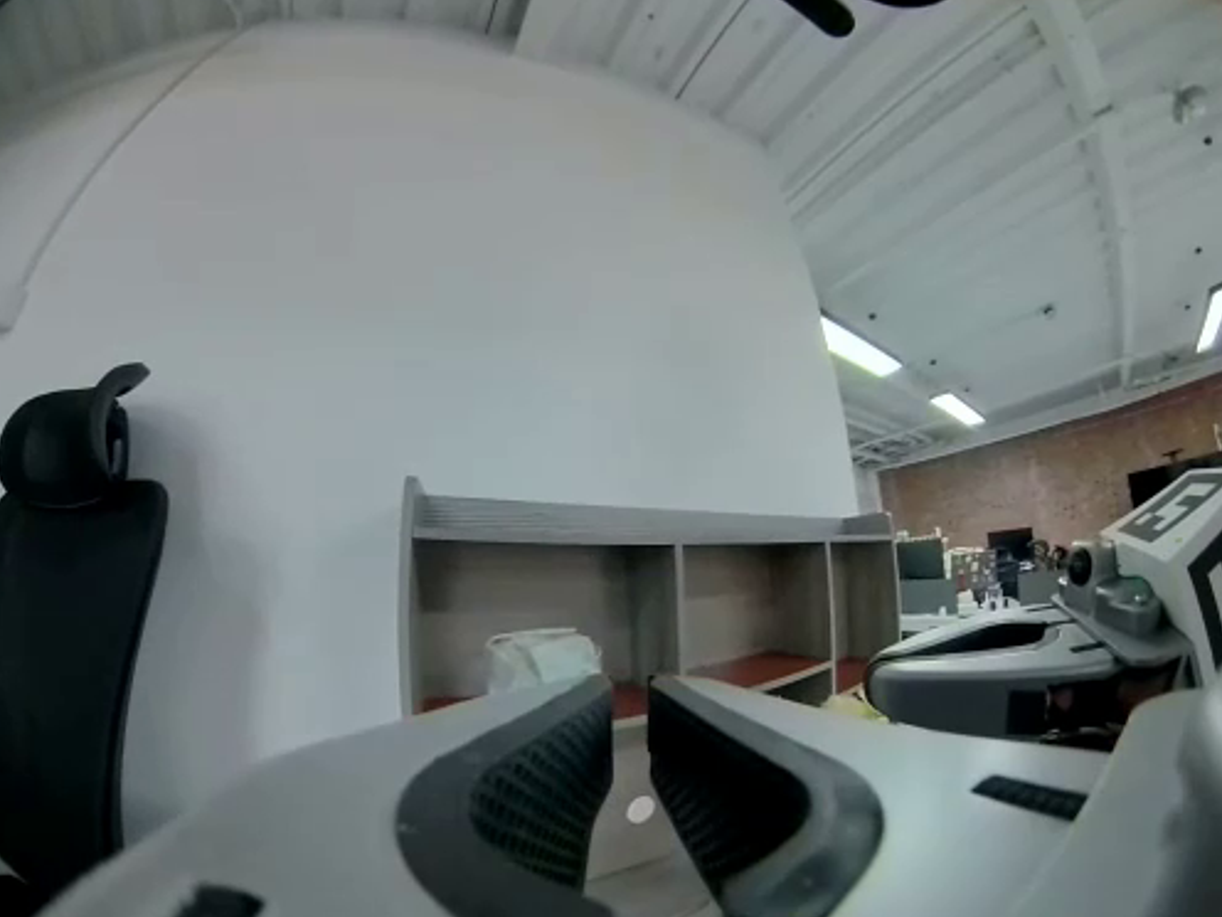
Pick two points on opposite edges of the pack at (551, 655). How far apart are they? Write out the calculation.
True size ~ 13.5 cm
Edge pixels: (487, 665), (600, 649)
Size in pixels = sqrt((600 - 487)**2 + (665 - 649)**2) = 114 px
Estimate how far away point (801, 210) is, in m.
1.535
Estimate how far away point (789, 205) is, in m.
1.518
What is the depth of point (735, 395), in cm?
73.0
